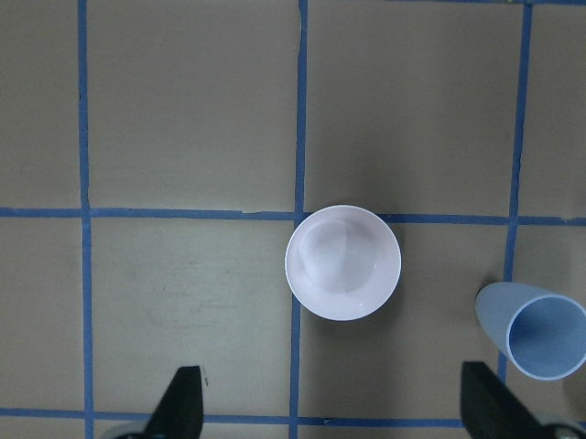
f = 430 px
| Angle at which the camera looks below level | 84° |
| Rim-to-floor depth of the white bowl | 4.1 centimetres |
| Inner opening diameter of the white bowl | 11.2 centimetres |
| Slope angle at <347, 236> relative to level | 3° |
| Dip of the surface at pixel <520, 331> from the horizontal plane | 85° |
